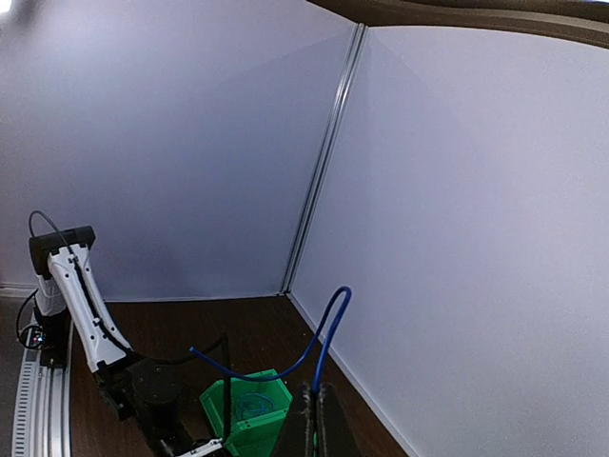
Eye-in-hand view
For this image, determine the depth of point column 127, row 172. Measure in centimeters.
Maybe 74cm.
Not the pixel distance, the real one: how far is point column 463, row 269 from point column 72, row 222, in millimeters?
approx 957mm
